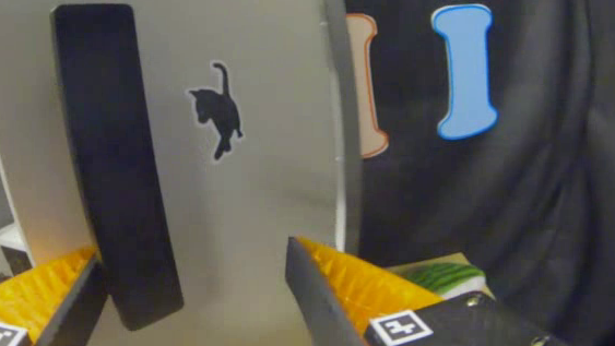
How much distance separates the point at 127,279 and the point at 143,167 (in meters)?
0.055

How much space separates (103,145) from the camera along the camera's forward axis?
0.342 feet

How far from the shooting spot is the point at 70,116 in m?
0.092

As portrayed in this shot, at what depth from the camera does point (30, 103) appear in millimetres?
93

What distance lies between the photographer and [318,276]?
12.7 centimetres

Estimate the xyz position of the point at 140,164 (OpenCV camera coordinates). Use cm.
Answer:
(-6.1, -0.2, 11.9)

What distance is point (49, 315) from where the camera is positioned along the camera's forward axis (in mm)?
78

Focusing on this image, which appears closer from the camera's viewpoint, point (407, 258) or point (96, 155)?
point (96, 155)

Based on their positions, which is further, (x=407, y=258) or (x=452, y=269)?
(x=407, y=258)

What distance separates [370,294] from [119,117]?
113 millimetres

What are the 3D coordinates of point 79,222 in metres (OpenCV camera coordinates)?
(-0.090, 0.028, 0.121)

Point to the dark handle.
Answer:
[114,159]

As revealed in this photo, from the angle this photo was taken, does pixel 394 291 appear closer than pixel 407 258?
Yes

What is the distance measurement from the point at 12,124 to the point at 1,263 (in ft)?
1.596

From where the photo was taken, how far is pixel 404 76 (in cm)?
64.4

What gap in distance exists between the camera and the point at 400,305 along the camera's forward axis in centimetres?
10.6

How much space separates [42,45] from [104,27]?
1.06 inches

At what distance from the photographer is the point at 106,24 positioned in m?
0.095
